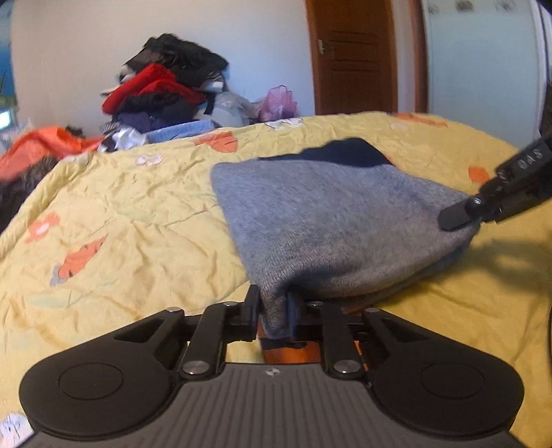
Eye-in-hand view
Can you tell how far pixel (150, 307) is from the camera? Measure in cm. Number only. 17.9
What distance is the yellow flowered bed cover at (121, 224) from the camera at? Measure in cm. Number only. 28.9
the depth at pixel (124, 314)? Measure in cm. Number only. 17.2
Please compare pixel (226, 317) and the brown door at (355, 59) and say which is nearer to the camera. pixel (226, 317)
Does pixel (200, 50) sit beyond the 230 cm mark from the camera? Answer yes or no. No.
